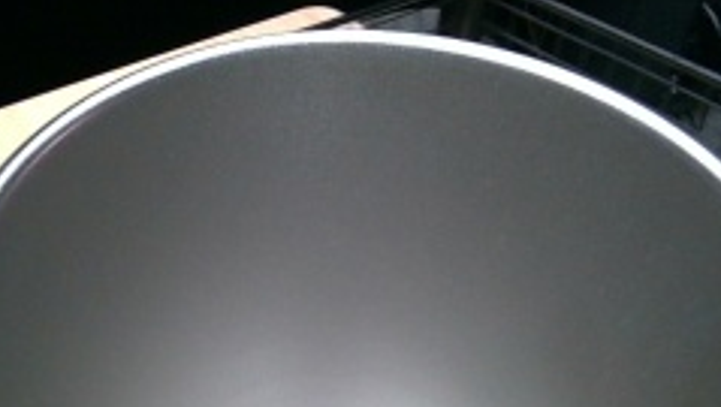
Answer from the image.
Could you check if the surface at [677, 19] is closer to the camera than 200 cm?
yes

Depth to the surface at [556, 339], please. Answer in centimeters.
about 9.3 cm

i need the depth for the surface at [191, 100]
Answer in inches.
about 3.4 in

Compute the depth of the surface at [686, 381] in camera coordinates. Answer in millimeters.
about 77 mm

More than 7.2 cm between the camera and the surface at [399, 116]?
yes

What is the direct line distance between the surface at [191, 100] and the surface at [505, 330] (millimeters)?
about 56 mm

